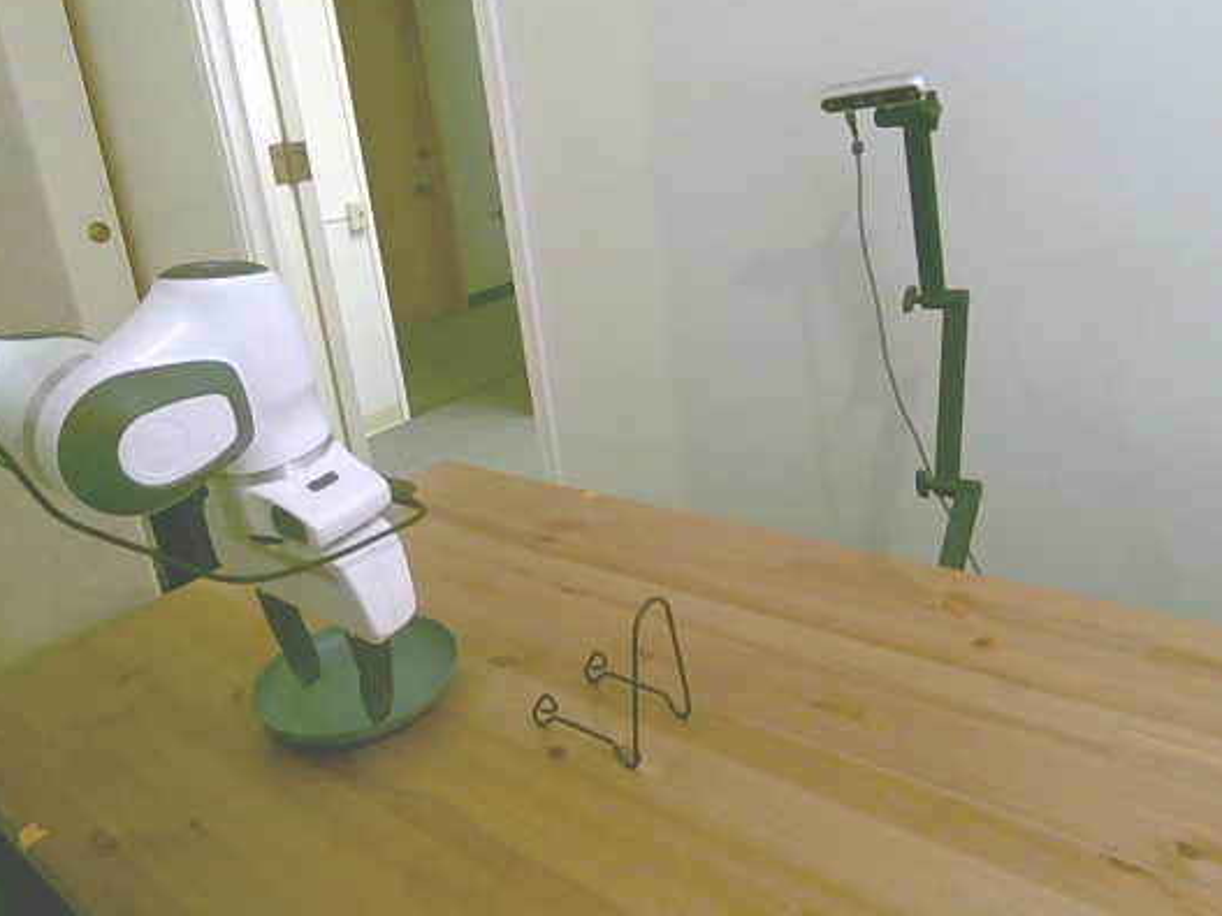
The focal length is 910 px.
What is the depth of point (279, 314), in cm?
57.8
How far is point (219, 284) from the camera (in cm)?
55.1
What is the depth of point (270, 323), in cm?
57.1
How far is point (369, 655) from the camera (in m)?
0.64
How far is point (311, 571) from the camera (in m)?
0.62
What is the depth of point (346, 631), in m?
0.64
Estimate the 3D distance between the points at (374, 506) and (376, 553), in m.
0.03
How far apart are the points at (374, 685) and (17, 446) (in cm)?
28.6
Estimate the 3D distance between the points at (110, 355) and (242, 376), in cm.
7.3
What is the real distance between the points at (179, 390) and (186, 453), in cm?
3.7
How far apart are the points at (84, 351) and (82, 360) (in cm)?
2.4
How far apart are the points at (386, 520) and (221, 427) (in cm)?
12.7
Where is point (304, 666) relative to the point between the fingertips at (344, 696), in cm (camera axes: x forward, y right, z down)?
1.6, -3.5, -1.8
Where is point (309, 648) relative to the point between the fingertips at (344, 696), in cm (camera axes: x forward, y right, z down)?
1.8, -3.2, -3.2
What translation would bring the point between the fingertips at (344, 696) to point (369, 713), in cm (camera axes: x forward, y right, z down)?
-4.2, 3.0, -0.4
